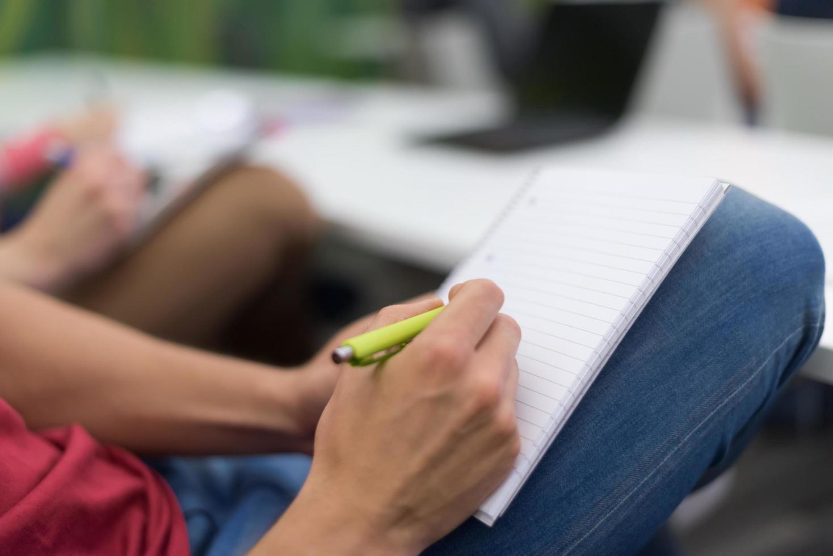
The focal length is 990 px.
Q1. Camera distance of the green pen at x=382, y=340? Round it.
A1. Roughly 45 centimetres.

